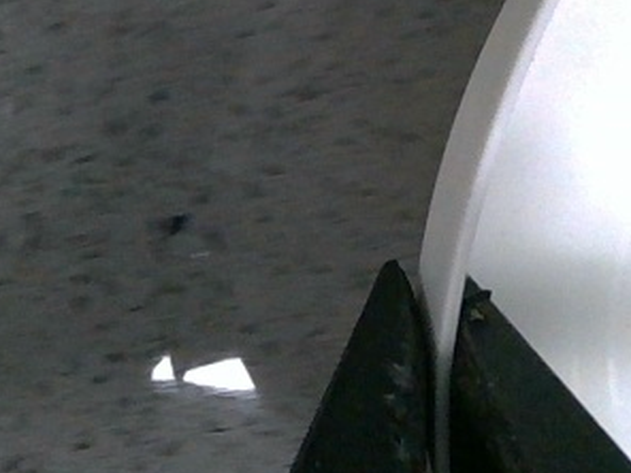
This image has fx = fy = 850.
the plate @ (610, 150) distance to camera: 4.6 inches
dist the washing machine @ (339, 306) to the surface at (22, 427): can't see any washing machine
